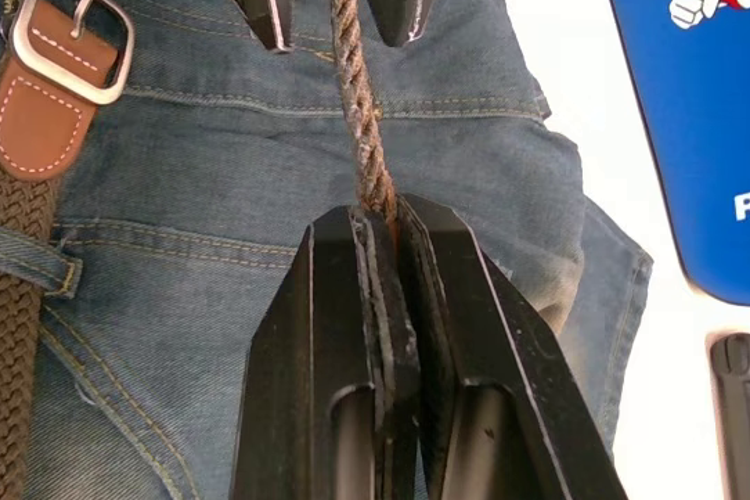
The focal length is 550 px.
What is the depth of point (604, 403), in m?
0.330
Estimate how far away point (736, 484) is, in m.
0.384
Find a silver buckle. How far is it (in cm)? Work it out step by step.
Pixel: (44, 68)
Opposite edges: (21, 4), (131, 59)
Apparent span = √((131 − 21)² + (59 − 4)²) = 123 px
Physical span ≈ 4.0 cm
Depth = focal length × physical span ÷ apparent span = 550 × 4.0 ÷ 123 = 17.9 cm
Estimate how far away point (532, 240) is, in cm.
26.7
